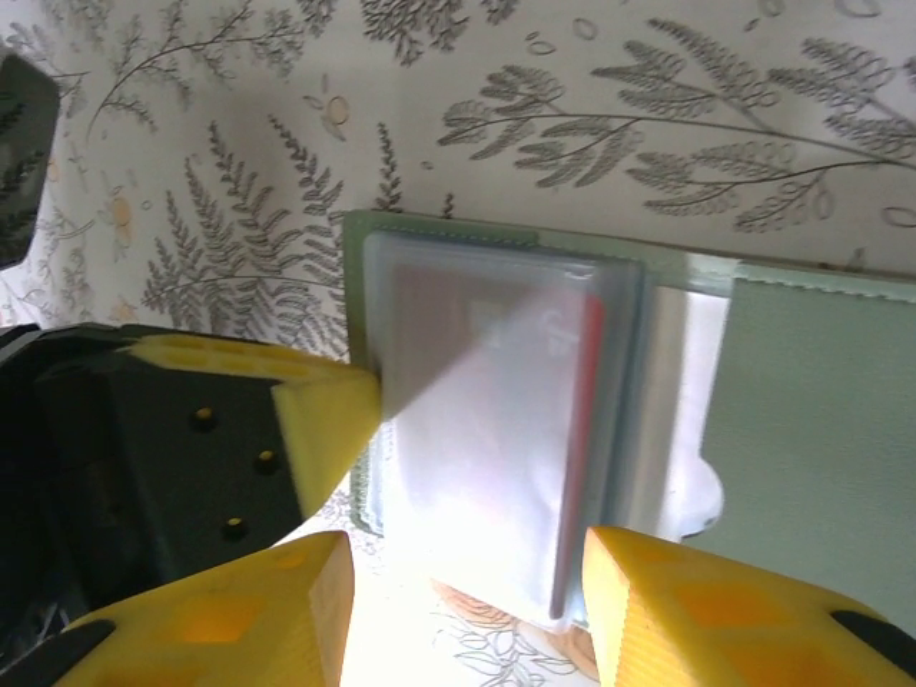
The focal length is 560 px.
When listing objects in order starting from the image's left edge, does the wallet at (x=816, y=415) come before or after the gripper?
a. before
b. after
b.
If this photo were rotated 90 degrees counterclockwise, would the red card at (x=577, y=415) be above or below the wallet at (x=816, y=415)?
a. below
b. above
a.
